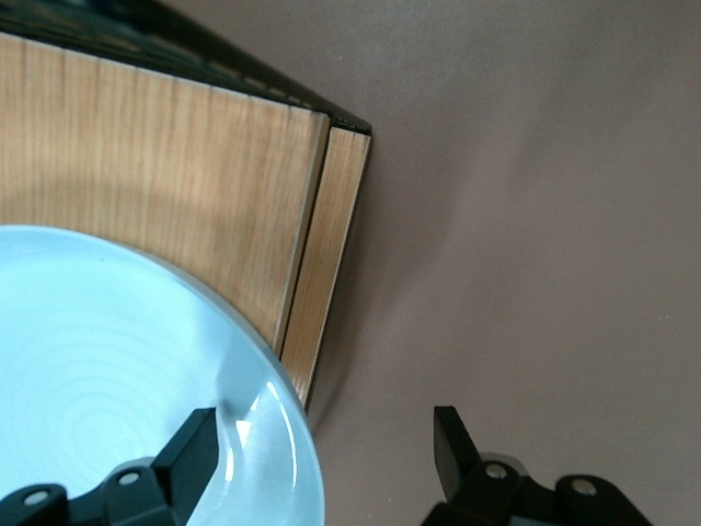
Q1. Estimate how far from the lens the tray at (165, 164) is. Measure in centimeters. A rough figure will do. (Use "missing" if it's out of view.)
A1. 14

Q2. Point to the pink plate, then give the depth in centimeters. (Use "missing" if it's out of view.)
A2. missing

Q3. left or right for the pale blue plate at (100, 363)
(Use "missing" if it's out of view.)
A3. left

